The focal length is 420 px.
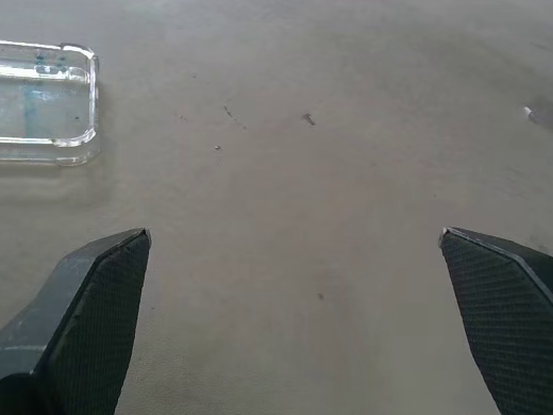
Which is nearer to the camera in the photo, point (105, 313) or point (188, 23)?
point (105, 313)

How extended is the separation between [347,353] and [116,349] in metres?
0.078

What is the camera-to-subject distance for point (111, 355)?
7.3 centimetres

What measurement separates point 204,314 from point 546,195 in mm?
192

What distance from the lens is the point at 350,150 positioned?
0.204 m

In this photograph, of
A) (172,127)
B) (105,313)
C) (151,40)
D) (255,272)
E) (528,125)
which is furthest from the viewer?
(528,125)

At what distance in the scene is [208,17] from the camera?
25.7 cm

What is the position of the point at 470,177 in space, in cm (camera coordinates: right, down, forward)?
(9.8, -1.5, 21.5)

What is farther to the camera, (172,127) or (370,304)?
(172,127)

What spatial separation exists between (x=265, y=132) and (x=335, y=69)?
3.24 inches

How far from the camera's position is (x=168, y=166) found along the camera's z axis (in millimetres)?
167

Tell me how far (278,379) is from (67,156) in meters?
0.111

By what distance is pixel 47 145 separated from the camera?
0.501ft

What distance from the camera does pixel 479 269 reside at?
88mm

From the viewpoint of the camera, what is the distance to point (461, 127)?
0.806 feet

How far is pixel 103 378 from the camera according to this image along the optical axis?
7.0cm

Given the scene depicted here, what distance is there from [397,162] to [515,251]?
133 millimetres

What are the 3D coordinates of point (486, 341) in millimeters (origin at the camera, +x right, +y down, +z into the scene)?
(41, 26, 83)

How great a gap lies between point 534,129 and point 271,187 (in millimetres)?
193

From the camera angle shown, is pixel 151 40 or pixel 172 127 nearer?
pixel 172 127

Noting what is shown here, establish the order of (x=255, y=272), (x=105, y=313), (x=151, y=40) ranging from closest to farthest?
(x=105, y=313)
(x=255, y=272)
(x=151, y=40)

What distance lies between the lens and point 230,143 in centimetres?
18.6

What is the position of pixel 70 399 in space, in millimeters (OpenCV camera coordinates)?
(-30, 28, 58)
